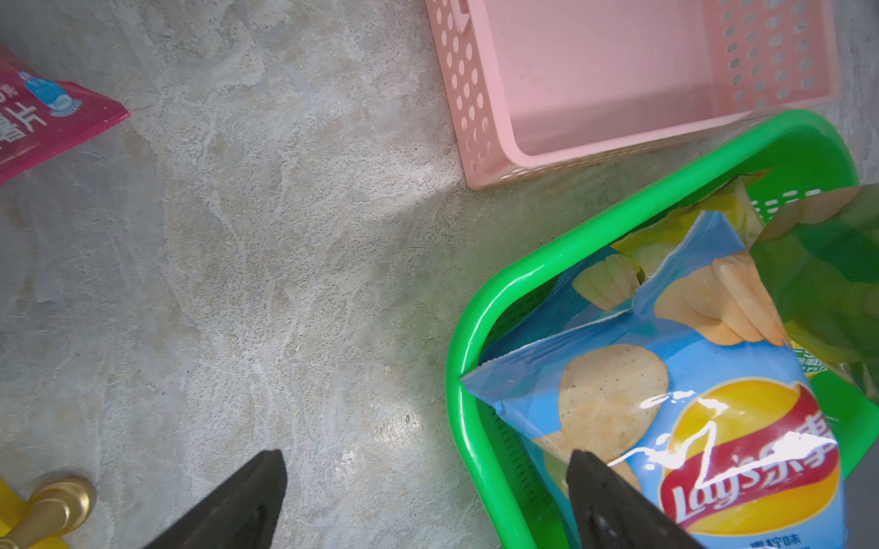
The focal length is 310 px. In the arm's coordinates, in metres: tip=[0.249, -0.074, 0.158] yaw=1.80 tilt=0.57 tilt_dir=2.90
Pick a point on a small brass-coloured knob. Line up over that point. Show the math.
Small brass-coloured knob: pixel (65, 500)
Where the gripper would land: (374, 361)
Gap right in the picture ≈ -0.179 m
Gap up in the picture ≈ -0.064 m
Picture right, in the arm's axes = (cos(yaw), sin(yaw)) = (cos(1.80), sin(1.80)) = (-0.227, 0.974)
Picture up, in the arm's axes = (-sin(yaw), cos(yaw)) = (-0.974, -0.227)
Move = gap right · picture right + gap up · picture up = -0.179 · (-0.227, 0.974) + (-0.064) · (-0.974, -0.227) = (0.103, -0.160) m
Goal = tip + move = (0.249, -0.074) + (0.103, -0.160) = (0.352, -0.234) m
Length of the move = √(0.103² + (-0.160)²) = 0.190 m
Lined up before moving (within 0.02 m)? 0.190 ≥ 0.02, so no
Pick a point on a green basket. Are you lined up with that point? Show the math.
Green basket: pixel (794, 143)
Where the gripper would land: (374, 361)
Gap right in the picture ≈ 0.320 m
Gap up in the picture ≈ 0.160 m
Picture right, in the arm's axes = (cos(yaw), sin(yaw)) = (cos(1.80), sin(1.80)) = (-0.227, 0.974)
Picture up, in the arm's axes = (-sin(yaw), cos(yaw)) = (-0.974, -0.227)
Move = gap right · picture right + gap up · picture up = 0.320 · (-0.227, 0.974) + 0.160 · (-0.974, -0.227) = (-0.228, 0.275) m
Goal = tip + move = (0.249, -0.074) + (-0.228, 0.275) = (0.021, 0.201) m
Length of the move = √((-0.228)² + 0.275²) = 0.357 m
Lined up (within 0.02 m)? 0.357 ≥ 0.02, so no
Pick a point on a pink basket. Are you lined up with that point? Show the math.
Pink basket: pixel (581, 83)
Where the gripper would land: (374, 361)
Gap right in the picture ≈ 0.185 m
Gap up in the picture ≈ 0.229 m
Picture right, in the arm's axes = (cos(yaw), sin(yaw)) = (cos(1.80), sin(1.80)) = (-0.227, 0.974)
Picture up, in the arm's axes = (-sin(yaw), cos(yaw)) = (-0.974, -0.227)
Move = gap right · picture right + gap up · picture up = 0.185 · (-0.227, 0.974) + 0.229 · (-0.974, -0.227) = (-0.265, 0.128) m
Goal = tip + move = (0.249, -0.074) + (-0.265, 0.128) = (-0.016, 0.054) m
Length of the move = √((-0.265)² + 0.128²) = 0.294 m
Lined up (within 0.02 m)? 0.294 ≥ 0.02, so no
